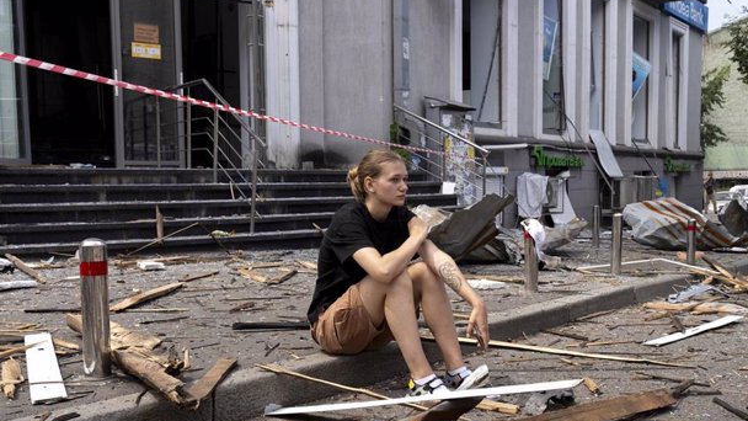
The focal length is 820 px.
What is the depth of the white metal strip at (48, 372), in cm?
437.5
